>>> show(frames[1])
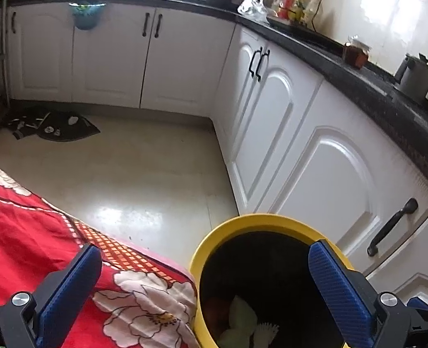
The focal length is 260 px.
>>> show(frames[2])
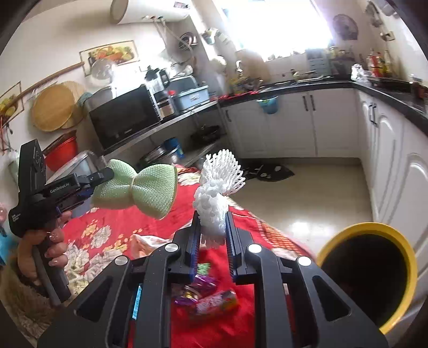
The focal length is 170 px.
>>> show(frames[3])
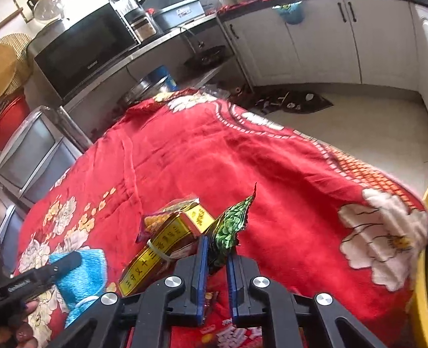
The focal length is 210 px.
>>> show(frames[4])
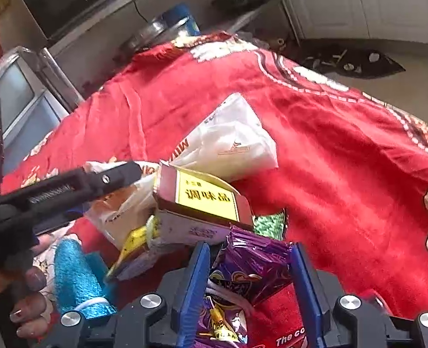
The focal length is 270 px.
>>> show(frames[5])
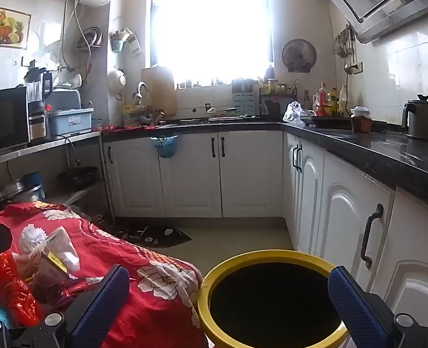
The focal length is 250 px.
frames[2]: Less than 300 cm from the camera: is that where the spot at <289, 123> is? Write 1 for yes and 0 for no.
1
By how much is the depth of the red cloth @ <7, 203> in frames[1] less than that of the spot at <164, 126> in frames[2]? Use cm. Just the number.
85.5
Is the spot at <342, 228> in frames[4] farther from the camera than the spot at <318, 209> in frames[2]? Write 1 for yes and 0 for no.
0
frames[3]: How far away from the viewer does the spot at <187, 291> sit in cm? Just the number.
7.4
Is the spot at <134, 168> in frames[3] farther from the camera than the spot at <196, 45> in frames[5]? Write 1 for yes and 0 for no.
0
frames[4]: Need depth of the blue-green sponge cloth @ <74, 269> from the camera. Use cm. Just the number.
19.3
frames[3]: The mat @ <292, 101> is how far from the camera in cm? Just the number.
129.5
